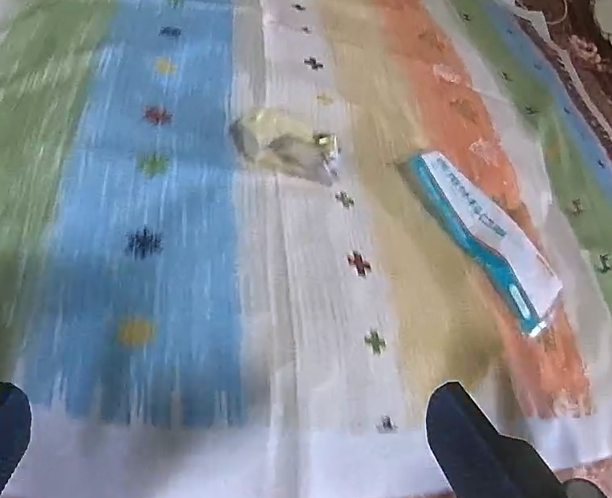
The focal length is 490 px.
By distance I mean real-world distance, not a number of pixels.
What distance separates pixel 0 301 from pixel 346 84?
0.364m

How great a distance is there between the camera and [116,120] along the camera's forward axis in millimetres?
328

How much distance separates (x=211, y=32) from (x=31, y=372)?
35.1 cm

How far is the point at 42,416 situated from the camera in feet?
0.665

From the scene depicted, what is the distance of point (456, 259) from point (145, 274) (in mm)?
241

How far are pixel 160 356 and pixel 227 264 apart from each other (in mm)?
73

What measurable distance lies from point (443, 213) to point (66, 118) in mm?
301

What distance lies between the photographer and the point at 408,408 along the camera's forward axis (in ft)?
0.941

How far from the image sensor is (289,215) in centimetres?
33.7

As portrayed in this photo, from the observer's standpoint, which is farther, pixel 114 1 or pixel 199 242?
pixel 114 1

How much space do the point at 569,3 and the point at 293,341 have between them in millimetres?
1187

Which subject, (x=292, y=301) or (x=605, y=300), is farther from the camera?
(x=605, y=300)

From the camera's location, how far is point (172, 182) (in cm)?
31.5

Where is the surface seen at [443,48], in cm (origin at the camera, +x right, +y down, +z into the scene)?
(19.3, -26.8, 61.4)

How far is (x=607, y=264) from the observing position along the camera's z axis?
48.8cm

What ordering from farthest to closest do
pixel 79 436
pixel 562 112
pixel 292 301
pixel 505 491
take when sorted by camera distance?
pixel 562 112
pixel 292 301
pixel 79 436
pixel 505 491

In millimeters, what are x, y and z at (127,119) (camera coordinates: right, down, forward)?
(-128, -95, 333)

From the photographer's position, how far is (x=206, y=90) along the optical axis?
1.254ft

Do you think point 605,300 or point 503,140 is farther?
point 503,140

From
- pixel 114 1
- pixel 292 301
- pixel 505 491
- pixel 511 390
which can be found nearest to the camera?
pixel 505 491

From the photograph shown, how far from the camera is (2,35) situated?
33.2 cm

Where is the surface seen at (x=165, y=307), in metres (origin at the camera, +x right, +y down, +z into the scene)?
(-0.078, 0.033, 0.265)

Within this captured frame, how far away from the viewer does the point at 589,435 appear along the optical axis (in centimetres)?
34.9
